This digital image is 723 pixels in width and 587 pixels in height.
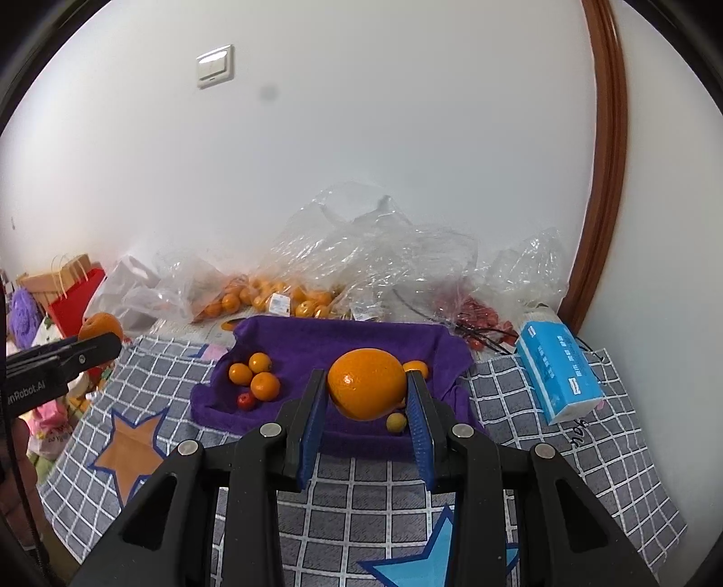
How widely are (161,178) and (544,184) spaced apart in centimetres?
84.3

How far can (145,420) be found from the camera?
298 millimetres

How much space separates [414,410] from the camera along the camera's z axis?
0.100 meters

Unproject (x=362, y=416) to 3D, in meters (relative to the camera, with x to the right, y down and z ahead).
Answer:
(-0.002, 0.044, 0.107)

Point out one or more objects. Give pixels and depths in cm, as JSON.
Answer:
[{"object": "small red fruit", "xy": [245, 400], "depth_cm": 33.5}, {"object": "blue tissue pack", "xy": [558, 375], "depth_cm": 30.0}]

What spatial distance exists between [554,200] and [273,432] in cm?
61.7

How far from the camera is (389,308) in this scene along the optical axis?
0.459 m

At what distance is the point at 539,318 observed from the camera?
1.664 ft

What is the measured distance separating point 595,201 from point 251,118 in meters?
0.716

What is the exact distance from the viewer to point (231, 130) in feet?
1.379

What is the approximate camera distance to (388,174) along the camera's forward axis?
0.465 m

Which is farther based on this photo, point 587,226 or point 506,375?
point 587,226

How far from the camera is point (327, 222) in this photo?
0.442 metres

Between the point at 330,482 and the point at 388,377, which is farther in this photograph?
the point at 330,482

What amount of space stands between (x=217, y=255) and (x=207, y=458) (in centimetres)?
62.1

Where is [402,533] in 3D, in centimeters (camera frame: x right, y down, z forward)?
(3.7, 23.3, 21.5)

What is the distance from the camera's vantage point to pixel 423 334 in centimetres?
43.2

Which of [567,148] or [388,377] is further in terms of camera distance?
[567,148]
